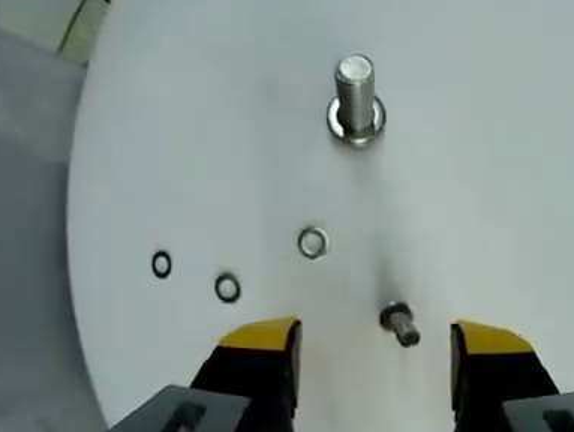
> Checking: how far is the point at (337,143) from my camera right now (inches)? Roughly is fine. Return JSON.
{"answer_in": 8}
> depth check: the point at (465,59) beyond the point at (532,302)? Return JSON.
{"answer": true}
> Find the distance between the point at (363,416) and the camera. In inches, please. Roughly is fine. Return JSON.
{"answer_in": 6}
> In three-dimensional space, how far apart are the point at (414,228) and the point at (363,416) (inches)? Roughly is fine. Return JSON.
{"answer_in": 5}
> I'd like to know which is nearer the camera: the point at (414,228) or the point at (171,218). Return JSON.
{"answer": "point at (414,228)"}
